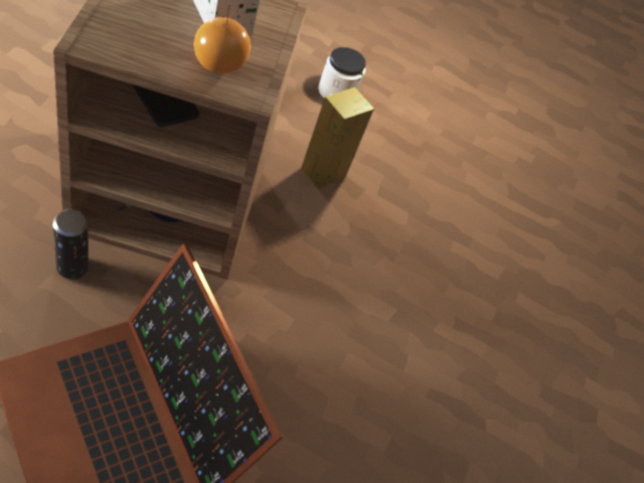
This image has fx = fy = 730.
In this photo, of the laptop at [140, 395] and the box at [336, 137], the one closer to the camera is the laptop.
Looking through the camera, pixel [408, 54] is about 72.1 in away.
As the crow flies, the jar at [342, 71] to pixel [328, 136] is 10.0 in.
